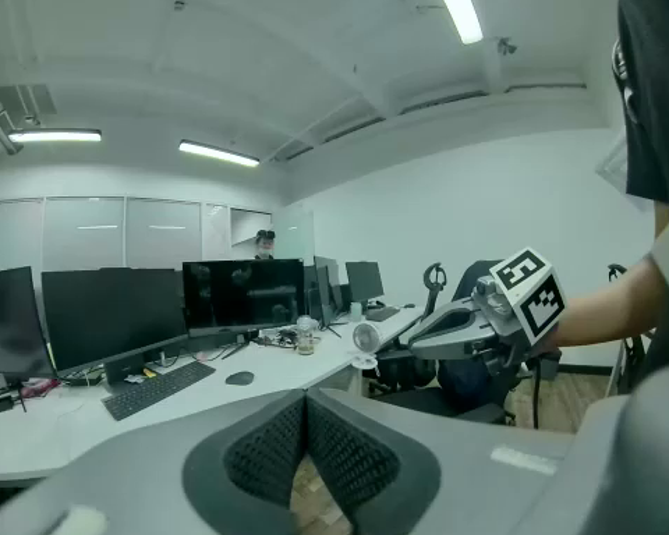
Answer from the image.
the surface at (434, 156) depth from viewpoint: 2.8 m
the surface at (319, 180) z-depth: 3.8 m
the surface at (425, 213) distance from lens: 2.8 m
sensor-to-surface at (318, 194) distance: 3.8 m
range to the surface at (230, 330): 0.9 m
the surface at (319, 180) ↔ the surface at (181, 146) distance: 2.4 m
